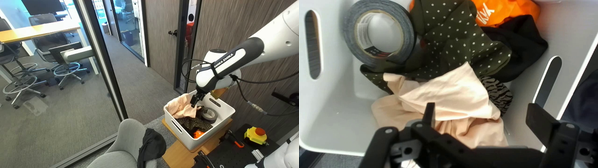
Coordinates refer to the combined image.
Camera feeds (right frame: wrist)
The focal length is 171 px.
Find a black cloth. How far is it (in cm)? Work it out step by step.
Pixel: (525, 44)
Edges: (508, 20), (523, 71)
Size in pixels = sqrt((523 - 508)**2 + (71 - 20)**2) = 53 px
Actual size ~ 9.7 cm
Distance from the camera = focal length * actual size / size in pixels = 171 * 9.7 / 53 = 31.3 cm
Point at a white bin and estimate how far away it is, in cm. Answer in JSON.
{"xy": [329, 105], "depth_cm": 32.7}
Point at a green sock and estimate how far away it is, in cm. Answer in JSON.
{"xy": [460, 44], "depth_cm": 27.7}
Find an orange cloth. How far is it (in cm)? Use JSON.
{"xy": [509, 9], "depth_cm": 29.0}
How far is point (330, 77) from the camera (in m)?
0.314
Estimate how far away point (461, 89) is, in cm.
27.9
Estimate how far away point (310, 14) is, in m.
0.251
